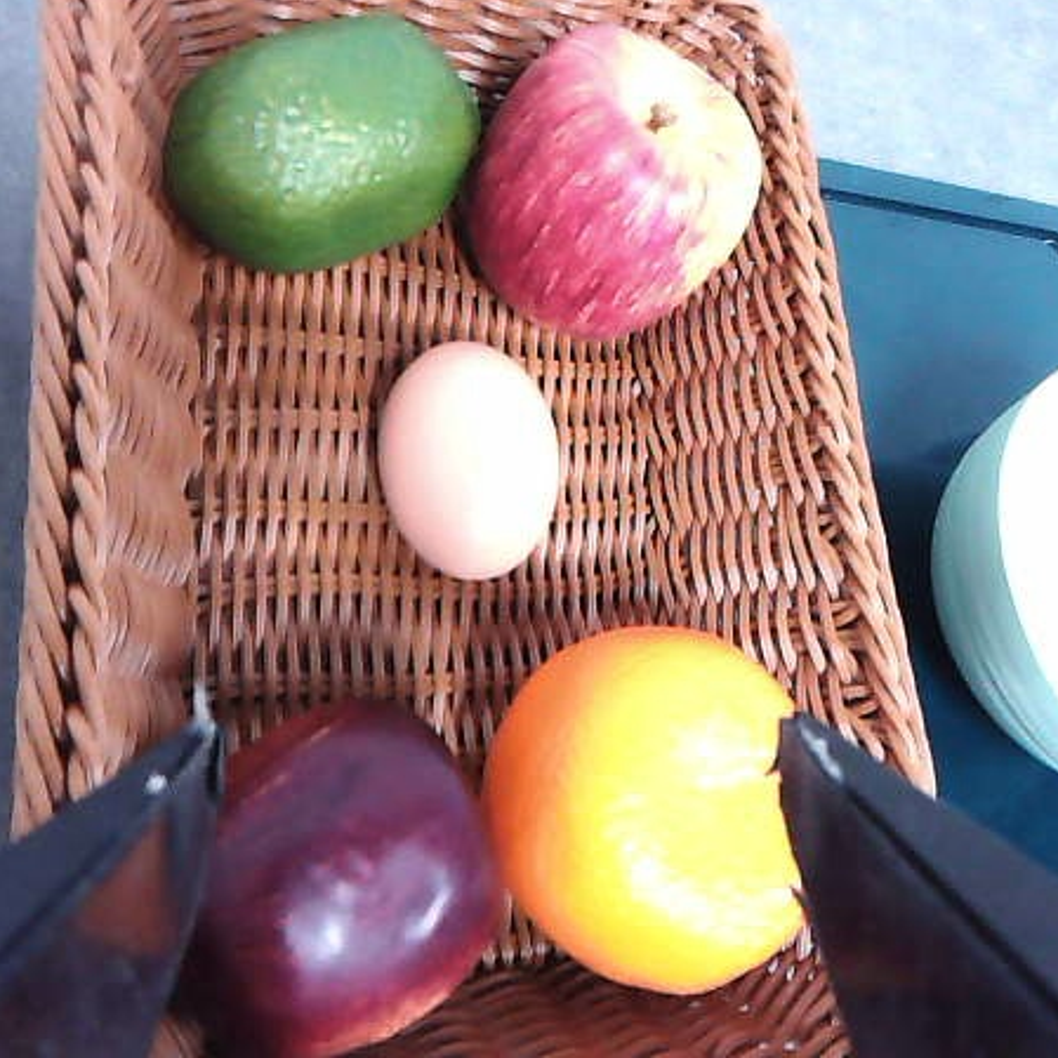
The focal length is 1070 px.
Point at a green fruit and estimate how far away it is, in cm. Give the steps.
Pixel: (321, 140)
Endpoints: (168, 195), (472, 94)
Span in pixels = sqrt((472 - 168)^2 + (195 - 94)^2) = 320 px
Physical span ≈ 7.9 cm
Depth = focal length * physical span / span in pixels = 1070 * 7.9 / 320 = 26.4 cm
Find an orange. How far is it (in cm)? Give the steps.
Pixel: (639, 807)
Endpoints: (631, 627), (651, 989)
Span in pixels = sqrt((651 - 631)^2 + (989 - 627)^2) = 363 px
Physical span ≈ 7.6 cm
Depth = focal length * physical span / span in pixels = 1070 * 7.6 / 363 = 22.4 cm
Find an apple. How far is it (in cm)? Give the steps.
Pixel: (616, 177)
Endpoints: (526, 313), (692, 64)
Span in pixels = sqrt((692 - 526)^2 + (313 - 64)^2) = 299 px
Physical span ≈ 7.6 cm
Depth = focal length * physical span / span in pixels = 1070 * 7.6 / 299 = 27.2 cm
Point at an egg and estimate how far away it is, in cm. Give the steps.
Pixel: (470, 460)
Endpoints: (468, 342), (468, 580)
Span in pixels = 580 - 342 = 238 px
Physical span ≈ 5.9 cm
Depth = focal length * physical span / span in pixels = 1070 * 5.9 / 238 = 26.5 cm
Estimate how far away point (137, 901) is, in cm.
10.1
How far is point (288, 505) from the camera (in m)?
0.267
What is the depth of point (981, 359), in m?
0.404
